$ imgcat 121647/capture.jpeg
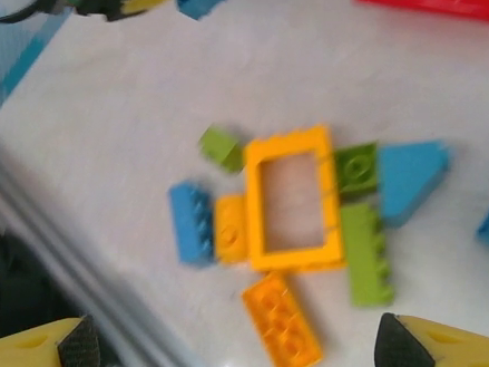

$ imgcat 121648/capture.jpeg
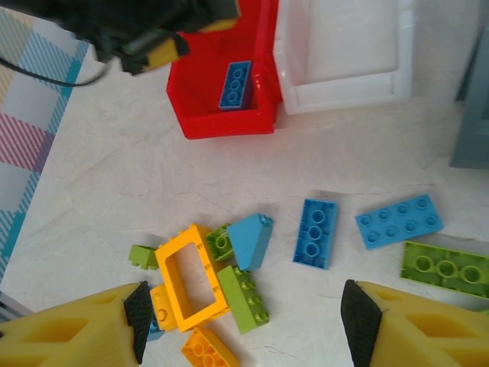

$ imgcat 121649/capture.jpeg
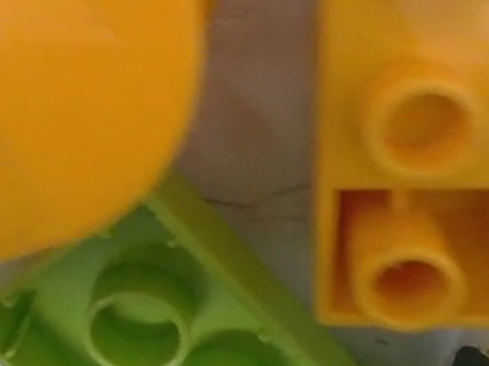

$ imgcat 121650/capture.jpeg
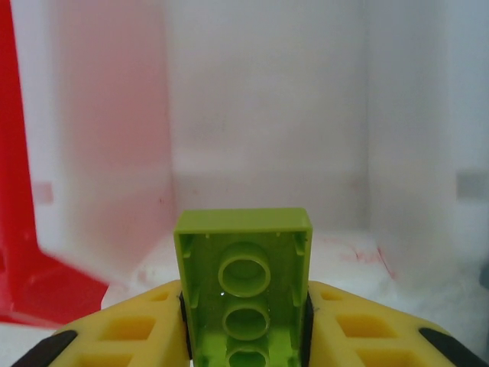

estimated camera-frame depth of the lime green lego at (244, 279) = 7.6 centimetres
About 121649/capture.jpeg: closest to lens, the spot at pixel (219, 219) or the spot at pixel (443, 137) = The spot at pixel (443, 137)
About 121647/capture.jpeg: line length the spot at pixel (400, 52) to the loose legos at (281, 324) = 22.4 centimetres
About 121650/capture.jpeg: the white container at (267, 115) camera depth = 14.7 centimetres
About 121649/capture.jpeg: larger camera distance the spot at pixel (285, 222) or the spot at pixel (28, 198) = The spot at pixel (285, 222)
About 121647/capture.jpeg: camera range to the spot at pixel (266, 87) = 38.4 centimetres
